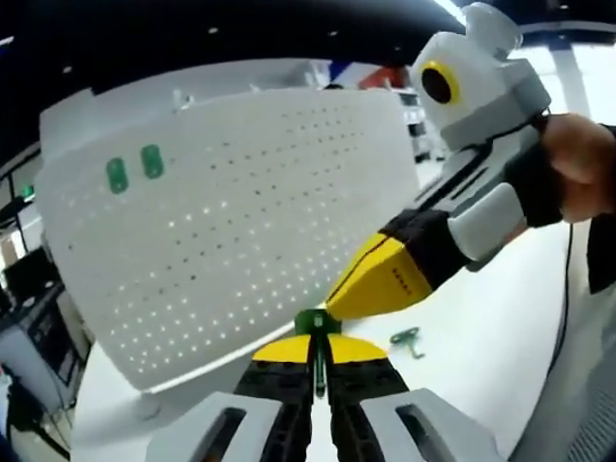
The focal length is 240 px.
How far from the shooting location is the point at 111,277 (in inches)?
9.24

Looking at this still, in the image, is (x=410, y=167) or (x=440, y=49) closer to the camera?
(x=440, y=49)

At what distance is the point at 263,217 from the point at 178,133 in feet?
0.558

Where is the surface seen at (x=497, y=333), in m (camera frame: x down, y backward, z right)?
(0.140, -0.225, 0.248)

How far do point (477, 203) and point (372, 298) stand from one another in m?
0.056

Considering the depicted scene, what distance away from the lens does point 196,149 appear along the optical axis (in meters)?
0.280

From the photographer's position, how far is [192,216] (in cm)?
29.1

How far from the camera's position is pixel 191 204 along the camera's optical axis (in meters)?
0.288

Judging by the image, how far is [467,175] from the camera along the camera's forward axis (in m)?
0.110

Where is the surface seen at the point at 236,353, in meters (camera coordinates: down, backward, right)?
(0.199, -0.346, -0.117)

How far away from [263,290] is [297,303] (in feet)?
0.225

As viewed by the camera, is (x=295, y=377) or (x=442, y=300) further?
(x=442, y=300)

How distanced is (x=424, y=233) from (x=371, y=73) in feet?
15.330

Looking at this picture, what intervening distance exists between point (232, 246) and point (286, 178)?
12.7cm

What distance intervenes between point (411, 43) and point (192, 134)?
175.77 inches

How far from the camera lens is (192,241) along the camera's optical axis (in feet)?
0.966

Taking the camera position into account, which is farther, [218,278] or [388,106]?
[388,106]

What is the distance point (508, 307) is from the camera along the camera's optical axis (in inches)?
9.95

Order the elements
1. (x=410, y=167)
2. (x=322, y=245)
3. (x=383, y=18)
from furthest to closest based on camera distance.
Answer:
(x=383, y=18), (x=410, y=167), (x=322, y=245)

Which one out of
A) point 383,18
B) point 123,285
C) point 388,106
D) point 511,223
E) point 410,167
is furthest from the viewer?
point 383,18

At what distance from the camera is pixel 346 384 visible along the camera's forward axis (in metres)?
0.066

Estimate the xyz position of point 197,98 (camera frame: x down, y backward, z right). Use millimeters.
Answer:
(-1517, -2286, -1295)

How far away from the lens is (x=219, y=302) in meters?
0.322
